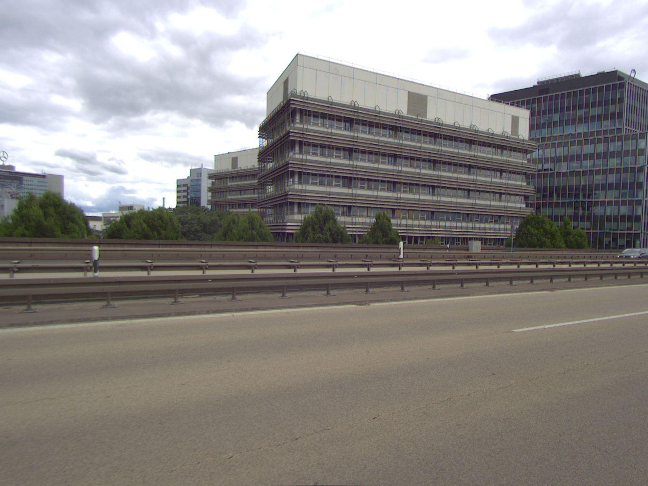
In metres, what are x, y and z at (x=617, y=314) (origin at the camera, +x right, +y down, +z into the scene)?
(6.55, 1.53, 8.89)

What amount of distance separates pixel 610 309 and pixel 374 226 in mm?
34364

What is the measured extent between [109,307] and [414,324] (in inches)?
233

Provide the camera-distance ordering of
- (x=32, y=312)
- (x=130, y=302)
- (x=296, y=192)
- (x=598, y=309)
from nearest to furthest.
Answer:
1. (x=32, y=312)
2. (x=130, y=302)
3. (x=598, y=309)
4. (x=296, y=192)

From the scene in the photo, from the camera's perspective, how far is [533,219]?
5630 cm

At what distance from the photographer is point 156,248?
71.7 feet

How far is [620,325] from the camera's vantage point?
7.62m

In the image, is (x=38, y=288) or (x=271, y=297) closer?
(x=38, y=288)

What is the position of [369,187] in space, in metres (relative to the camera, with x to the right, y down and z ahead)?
(7.34, -8.55, 63.98)

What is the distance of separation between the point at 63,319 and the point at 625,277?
21608 millimetres

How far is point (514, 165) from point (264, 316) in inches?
3276

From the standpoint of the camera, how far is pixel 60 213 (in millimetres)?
28109

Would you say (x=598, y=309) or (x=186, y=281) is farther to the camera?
(x=598, y=309)

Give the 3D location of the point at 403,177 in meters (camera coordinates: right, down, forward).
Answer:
(13.02, -10.33, 65.58)

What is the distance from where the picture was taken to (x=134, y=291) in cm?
909

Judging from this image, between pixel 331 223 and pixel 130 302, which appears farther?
pixel 331 223

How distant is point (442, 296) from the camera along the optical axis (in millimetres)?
11322

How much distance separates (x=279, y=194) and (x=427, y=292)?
5011cm

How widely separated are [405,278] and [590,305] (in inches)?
203

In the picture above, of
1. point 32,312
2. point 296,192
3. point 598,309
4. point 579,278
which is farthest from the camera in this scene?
point 296,192

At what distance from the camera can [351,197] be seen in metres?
61.2

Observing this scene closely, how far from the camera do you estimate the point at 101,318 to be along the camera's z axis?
723 centimetres

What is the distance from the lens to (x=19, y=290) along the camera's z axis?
23.6 feet
